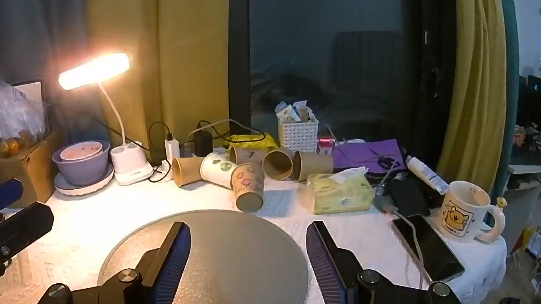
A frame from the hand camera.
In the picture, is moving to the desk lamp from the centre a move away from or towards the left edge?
Towards
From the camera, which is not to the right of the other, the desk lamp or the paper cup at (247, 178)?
The desk lamp
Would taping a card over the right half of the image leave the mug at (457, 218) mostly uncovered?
No
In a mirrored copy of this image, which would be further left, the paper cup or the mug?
The mug
